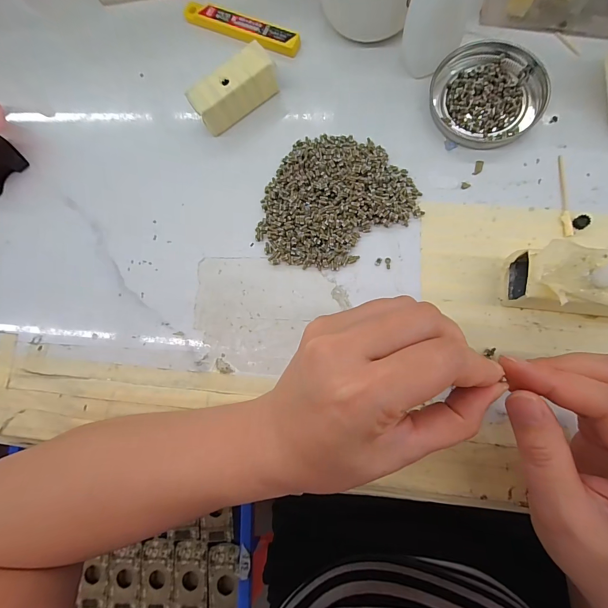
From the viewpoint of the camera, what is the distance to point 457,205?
9.00 inches

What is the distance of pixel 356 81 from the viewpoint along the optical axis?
0.853 feet

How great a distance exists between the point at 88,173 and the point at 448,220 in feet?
0.945

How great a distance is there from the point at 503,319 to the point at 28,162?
39.7cm

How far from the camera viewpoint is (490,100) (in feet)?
0.765

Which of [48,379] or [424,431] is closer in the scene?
[424,431]

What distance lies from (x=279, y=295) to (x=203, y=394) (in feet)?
0.287

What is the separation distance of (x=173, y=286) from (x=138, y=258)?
0.039m

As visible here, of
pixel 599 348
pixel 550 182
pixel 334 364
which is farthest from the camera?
pixel 550 182

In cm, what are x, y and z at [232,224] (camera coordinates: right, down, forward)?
(-5.3, -6.0, 25.6)

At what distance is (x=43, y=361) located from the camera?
0.262 m

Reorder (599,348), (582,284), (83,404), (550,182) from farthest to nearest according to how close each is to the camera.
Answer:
(83,404) > (550,182) > (599,348) > (582,284)

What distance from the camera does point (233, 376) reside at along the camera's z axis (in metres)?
0.235

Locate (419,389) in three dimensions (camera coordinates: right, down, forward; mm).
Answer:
(42, 31, 115)

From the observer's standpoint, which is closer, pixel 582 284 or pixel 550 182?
pixel 582 284

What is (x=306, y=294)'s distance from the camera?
0.237m

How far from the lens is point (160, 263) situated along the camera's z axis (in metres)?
0.261

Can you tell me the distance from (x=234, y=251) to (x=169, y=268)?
0.170 feet

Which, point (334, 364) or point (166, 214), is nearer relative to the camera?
point (334, 364)

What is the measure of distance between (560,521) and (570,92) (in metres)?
0.276

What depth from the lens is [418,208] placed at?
23.0cm

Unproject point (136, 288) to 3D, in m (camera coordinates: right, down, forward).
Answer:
(-0.127, -0.011, 0.260)

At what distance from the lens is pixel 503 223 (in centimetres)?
22.0
